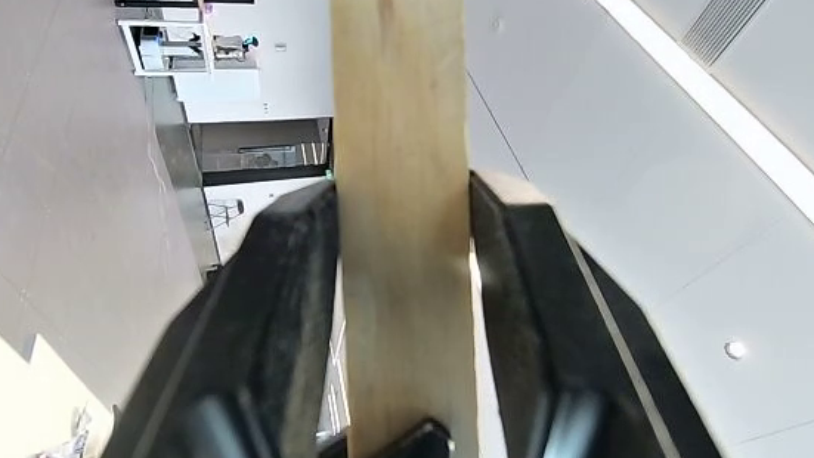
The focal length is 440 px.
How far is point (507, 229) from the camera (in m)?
0.071
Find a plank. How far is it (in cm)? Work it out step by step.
Location: (402, 167)
Endpoints: (339, 197), (467, 192)
Span in the image = sqrt((467 - 339)^2 + (197 - 192)^2) = 128 px
True span: about 2.6 cm
Depth = focal length * true span / span in the image = 440 * 2.6 / 128 = 8.9 cm
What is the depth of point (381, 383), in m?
0.092
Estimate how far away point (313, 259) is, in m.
0.075
